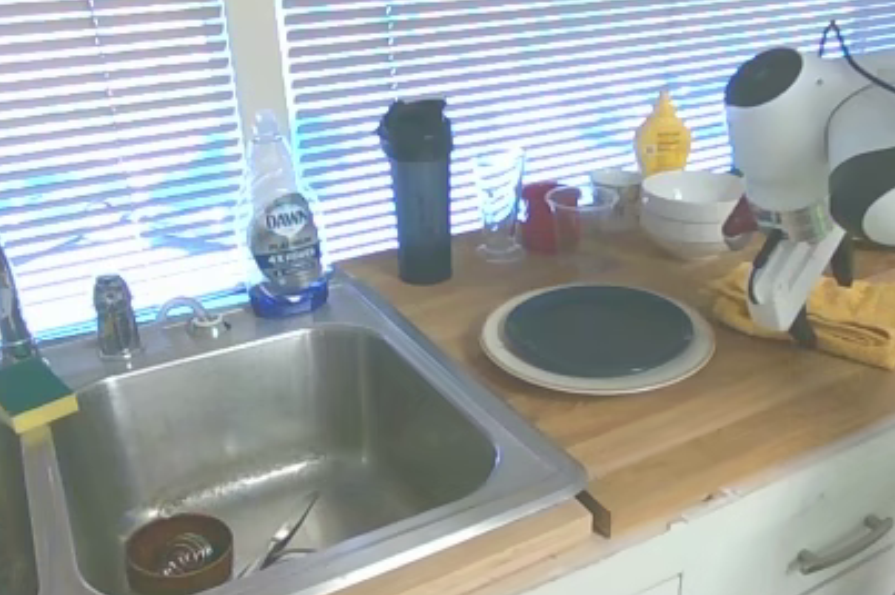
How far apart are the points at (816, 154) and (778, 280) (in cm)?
12.9
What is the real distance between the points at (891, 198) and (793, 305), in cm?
21.5
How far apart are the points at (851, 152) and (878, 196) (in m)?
0.049
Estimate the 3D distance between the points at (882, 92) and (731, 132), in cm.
12.2
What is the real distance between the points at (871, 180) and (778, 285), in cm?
17.8
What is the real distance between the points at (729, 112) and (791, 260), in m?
0.171
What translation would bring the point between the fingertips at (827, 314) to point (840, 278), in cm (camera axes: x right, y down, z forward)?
1.6, -4.0, 0.2
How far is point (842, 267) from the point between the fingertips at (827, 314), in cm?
5.5
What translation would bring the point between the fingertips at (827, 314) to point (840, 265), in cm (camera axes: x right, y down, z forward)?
0.7, -5.4, -1.8
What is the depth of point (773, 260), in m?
0.849
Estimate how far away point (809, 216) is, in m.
0.818
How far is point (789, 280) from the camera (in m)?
0.862
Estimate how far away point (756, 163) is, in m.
0.782
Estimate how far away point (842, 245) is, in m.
0.943
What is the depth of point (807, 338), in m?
0.953
